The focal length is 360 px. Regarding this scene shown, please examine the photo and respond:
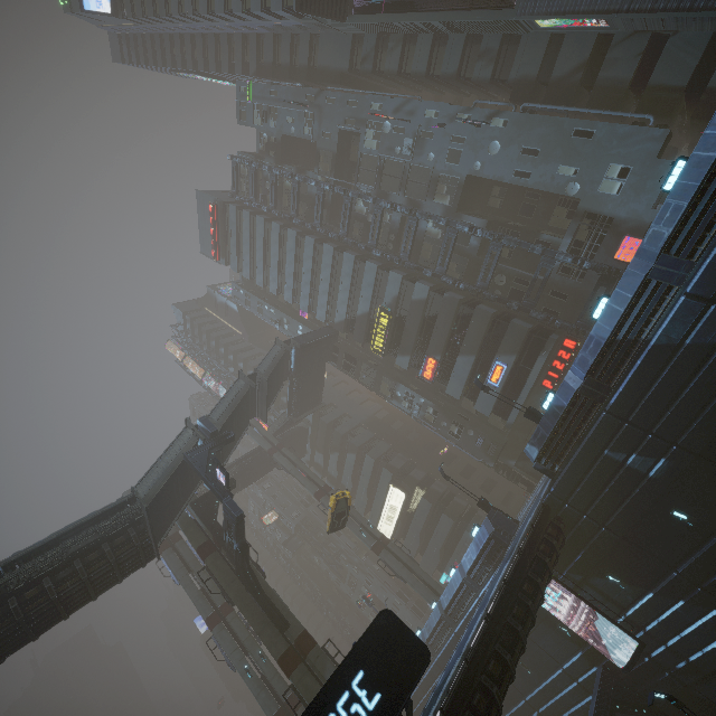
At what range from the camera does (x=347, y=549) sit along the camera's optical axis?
2549 inches

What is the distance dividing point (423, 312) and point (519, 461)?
17.3 metres

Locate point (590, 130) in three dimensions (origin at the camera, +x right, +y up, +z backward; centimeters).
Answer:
(1542, 1512, -2378)

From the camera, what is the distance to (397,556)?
1486 inches

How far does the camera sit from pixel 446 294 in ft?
102

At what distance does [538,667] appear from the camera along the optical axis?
2491cm

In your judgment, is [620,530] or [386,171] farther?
[386,171]

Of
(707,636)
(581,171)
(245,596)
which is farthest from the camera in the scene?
(581,171)

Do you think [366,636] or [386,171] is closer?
[366,636]

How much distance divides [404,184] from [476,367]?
1822cm

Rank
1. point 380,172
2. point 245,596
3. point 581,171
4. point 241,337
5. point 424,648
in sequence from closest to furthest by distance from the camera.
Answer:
point 424,648, point 245,596, point 581,171, point 380,172, point 241,337

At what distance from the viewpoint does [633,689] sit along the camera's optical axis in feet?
66.7

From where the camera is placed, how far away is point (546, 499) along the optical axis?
20.3 metres

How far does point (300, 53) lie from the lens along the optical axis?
125ft

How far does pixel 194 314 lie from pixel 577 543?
72.1 m

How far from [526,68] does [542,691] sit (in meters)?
44.5

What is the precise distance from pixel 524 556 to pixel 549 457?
559 cm

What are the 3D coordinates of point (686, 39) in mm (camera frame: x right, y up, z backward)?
(19103, 18518, -20828)

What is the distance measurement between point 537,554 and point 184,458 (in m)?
22.0

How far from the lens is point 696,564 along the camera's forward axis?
53.8 feet

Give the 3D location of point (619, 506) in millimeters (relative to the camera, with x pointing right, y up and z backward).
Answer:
(13157, -7466, -18031)

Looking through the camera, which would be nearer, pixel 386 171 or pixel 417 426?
pixel 386 171

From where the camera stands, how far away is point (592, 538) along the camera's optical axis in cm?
1939
